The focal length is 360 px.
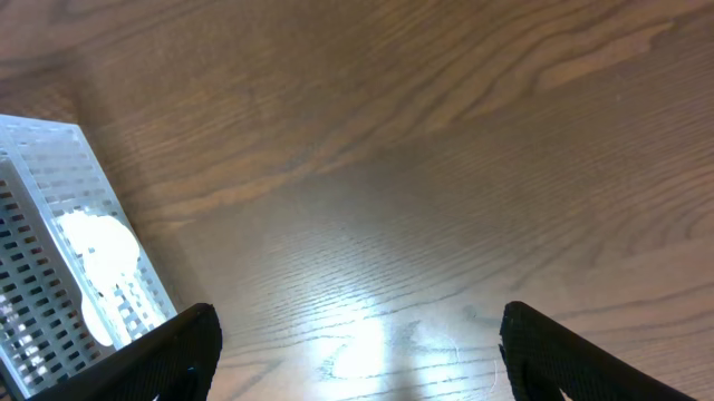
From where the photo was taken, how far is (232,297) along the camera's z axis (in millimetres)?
399

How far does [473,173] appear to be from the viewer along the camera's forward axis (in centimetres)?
34.9

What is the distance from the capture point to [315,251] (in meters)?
0.380

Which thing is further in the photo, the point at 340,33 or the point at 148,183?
the point at 148,183

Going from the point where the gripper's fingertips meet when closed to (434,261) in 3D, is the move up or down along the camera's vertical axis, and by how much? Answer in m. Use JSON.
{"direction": "down", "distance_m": 0.028}

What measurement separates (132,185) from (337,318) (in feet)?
0.868

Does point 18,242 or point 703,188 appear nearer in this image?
point 703,188

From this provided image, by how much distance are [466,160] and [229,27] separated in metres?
0.265

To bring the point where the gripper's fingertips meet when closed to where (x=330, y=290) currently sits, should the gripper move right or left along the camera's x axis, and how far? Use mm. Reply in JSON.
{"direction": "left", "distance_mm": 24}

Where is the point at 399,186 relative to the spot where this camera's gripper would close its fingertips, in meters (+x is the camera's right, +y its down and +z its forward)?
(0.046, -0.047, 0.264)

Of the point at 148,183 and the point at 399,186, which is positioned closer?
the point at 399,186

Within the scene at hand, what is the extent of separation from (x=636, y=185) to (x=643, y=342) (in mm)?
160

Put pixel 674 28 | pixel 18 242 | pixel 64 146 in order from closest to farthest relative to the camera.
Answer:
pixel 674 28 → pixel 64 146 → pixel 18 242

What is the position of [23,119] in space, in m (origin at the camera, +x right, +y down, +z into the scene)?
(-0.297, -0.072, 0.323)

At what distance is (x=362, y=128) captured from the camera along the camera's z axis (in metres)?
0.354

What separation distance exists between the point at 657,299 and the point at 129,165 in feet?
1.819

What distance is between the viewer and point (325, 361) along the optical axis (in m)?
0.400

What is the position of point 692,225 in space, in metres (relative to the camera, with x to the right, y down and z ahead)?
(0.316, 0.025, 0.335)

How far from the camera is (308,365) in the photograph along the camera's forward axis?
1.322ft

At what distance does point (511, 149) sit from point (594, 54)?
0.108 metres

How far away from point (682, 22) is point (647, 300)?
0.835 ft

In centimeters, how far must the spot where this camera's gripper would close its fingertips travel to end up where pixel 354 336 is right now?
31.8

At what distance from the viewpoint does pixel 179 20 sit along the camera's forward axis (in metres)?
0.355

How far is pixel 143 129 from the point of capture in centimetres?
37.8

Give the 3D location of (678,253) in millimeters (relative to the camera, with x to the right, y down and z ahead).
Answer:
(309, 52, 340)

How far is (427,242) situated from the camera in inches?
14.37

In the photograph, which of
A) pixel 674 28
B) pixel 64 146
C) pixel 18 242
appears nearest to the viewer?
pixel 674 28
